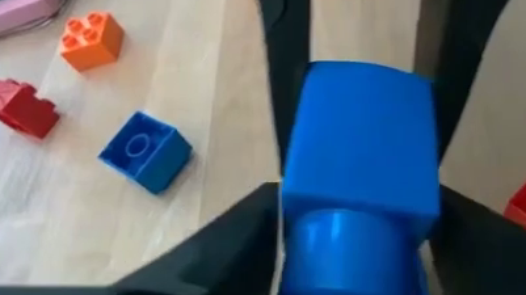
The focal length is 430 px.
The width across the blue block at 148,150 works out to 1.5 inches.
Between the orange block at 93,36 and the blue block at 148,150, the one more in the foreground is the blue block.
